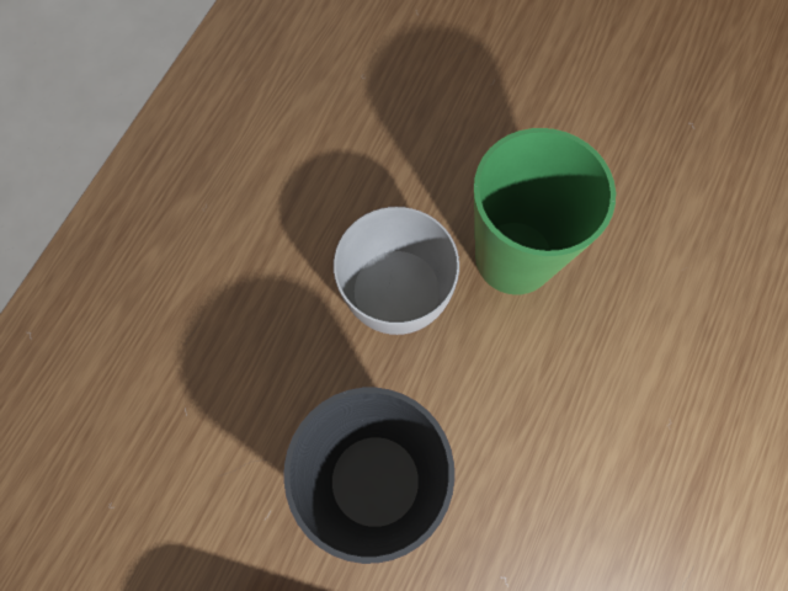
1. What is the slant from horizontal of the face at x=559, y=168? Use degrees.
83
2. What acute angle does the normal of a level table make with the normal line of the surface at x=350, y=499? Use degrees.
0
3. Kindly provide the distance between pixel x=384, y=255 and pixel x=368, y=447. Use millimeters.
129
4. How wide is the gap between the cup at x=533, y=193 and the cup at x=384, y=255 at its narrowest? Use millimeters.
15
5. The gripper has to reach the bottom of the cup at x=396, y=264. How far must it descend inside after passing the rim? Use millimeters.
52
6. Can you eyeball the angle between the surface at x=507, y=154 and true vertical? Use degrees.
7
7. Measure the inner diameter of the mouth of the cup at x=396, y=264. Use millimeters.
73
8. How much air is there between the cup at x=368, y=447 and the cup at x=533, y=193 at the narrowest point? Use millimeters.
97
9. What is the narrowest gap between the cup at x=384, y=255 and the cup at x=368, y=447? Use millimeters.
49
